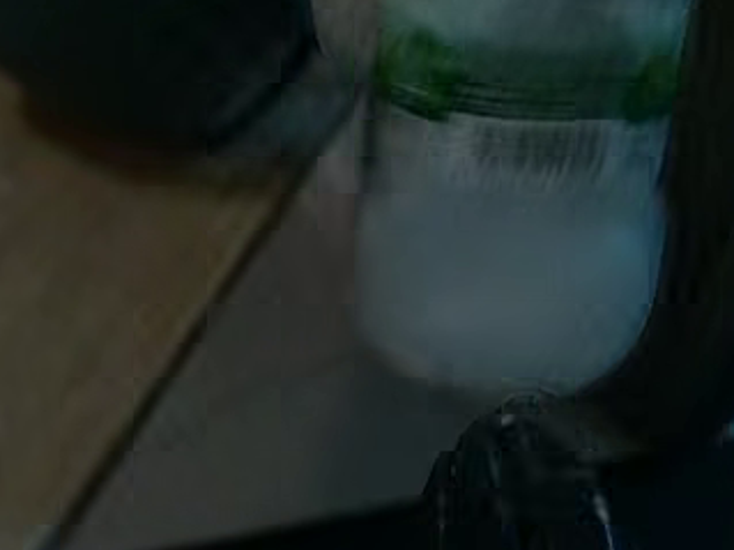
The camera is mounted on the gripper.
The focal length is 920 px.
From where this photo was taken, how far away is the spot at pixel (120,54)?
[a] 248 millimeters
[b] 1089 millimeters
[c] 2283 millimeters
[d] 520 millimeters
a
Is the spot at pixel (17,491) or the spot at pixel (21,8) the nearer one?
[a] the spot at pixel (21,8)
[b] the spot at pixel (17,491)
b
Distance from camera: which is greater, the spot at pixel (143,323) or the spot at pixel (40,495)?
[a] the spot at pixel (40,495)
[b] the spot at pixel (143,323)
b
